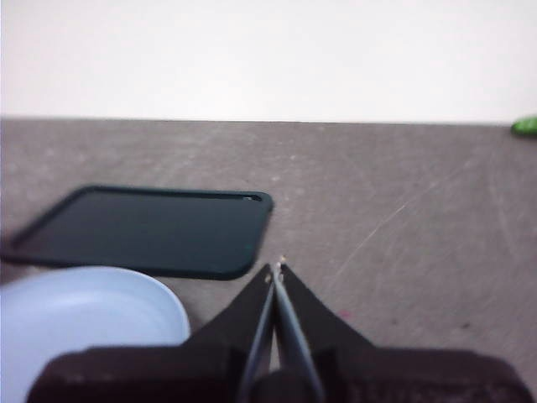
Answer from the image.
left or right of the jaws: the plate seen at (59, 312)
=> left
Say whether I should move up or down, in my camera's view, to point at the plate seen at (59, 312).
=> down
